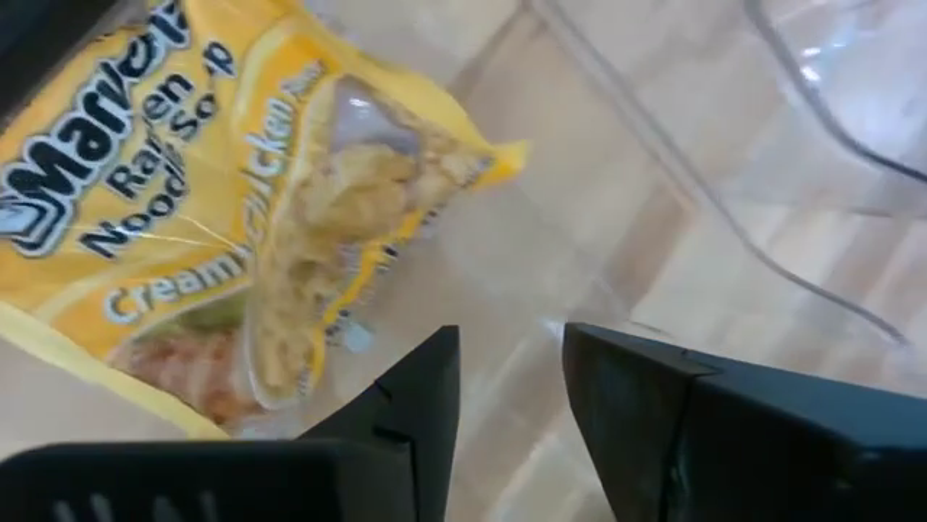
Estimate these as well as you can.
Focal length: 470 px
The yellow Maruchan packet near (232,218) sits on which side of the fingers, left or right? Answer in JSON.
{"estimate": "left"}
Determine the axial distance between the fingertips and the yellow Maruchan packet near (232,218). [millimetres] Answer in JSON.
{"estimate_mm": 18}
